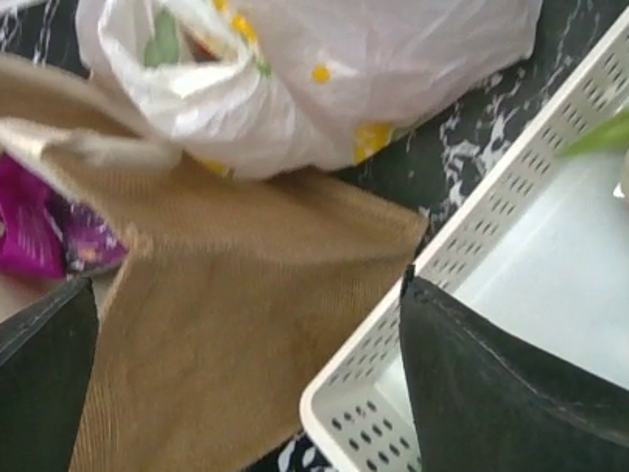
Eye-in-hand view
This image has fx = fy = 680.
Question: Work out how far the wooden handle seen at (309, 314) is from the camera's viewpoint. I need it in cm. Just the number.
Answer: not visible

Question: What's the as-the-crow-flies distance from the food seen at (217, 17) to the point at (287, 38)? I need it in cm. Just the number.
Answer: 4.6

